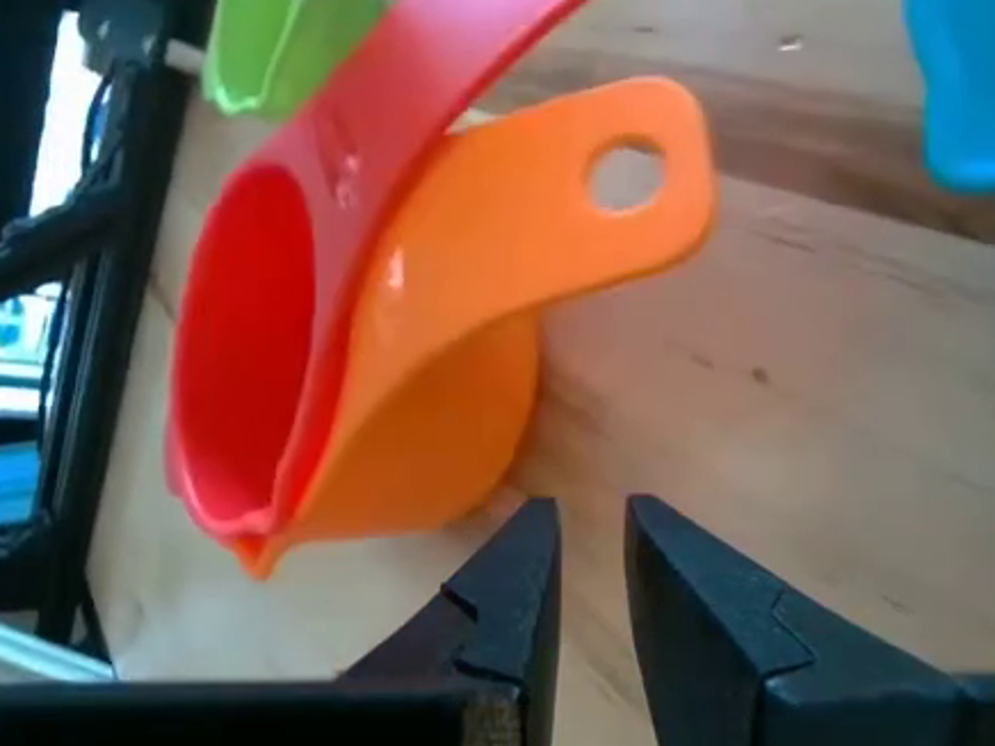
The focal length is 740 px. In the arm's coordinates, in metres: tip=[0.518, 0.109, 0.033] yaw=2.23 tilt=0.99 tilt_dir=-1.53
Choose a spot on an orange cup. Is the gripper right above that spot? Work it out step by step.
Orange cup: at (466, 329)
Spot straight below the gripper: (732, 524)
Offset right in the image ~ -0.009 m
Offset up in the image ~ 0.029 m
Image right, in the arm's axes = (cos(yaw), sin(yaw)) = (cos(2.23), sin(2.23)) = (-0.612, 0.790)
Image up, in the arm's axes = (-sin(yaw), cos(yaw)) = (-0.790, -0.612)
Move = offset right * image right + offset up * image up = -0.009 * (-0.612, 0.790) + 0.029 * (-0.790, -0.612) = (-0.017, -0.025) m
Target = tip + move = (0.518, 0.109) + (-0.017, -0.025) = (0.501, 0.084) m
Distance to move = sqrt((-0.017)**2 + (-0.025)**2) = 0.030 m
Lined up (within 0.02 m)? 0.030 >= 0.02, so no
